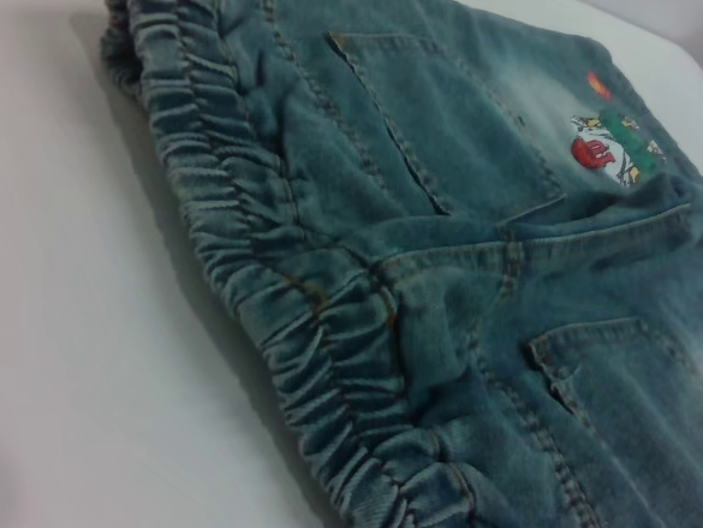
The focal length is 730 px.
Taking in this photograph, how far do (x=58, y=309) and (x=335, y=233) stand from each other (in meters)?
0.101

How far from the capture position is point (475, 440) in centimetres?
24.5

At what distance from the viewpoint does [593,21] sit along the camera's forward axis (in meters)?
0.713

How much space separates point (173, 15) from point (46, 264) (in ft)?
0.319

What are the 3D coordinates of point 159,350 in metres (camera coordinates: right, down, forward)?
(-0.056, 0.025, 0.214)

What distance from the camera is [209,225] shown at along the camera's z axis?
227 mm

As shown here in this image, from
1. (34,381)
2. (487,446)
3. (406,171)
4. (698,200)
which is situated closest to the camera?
(34,381)

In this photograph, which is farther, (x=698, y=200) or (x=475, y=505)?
(x=698, y=200)

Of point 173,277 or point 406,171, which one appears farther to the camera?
point 406,171

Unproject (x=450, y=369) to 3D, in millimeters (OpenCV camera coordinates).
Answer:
(34, 37, 255)

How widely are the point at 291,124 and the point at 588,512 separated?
0.589 feet

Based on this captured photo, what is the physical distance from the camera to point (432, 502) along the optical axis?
0.711 ft

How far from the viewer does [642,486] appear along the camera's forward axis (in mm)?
306

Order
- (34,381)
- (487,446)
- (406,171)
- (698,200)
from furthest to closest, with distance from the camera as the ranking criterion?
(698,200), (406,171), (487,446), (34,381)

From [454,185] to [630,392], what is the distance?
13.2 centimetres

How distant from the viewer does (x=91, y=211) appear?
0.228 m

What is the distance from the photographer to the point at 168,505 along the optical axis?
19.1 cm

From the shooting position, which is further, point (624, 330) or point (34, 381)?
point (624, 330)

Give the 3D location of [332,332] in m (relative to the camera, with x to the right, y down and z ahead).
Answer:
(-0.006, 0.021, 0.224)

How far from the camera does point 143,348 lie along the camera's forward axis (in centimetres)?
21.2

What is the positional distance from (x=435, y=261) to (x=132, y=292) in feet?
0.345

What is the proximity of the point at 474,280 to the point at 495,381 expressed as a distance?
4.0cm

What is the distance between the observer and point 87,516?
0.178m
